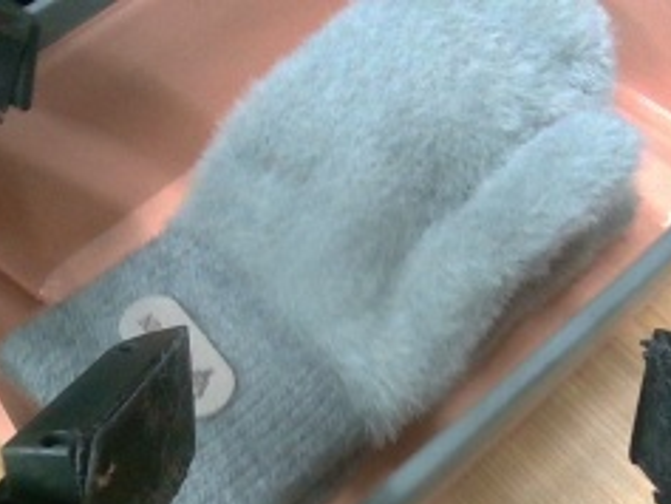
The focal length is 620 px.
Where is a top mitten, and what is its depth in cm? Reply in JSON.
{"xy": [414, 171], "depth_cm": 16.4}
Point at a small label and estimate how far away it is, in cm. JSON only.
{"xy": [157, 312], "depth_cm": 15.5}
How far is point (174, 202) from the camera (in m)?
0.262
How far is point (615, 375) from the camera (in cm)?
20.6
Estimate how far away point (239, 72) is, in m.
0.256
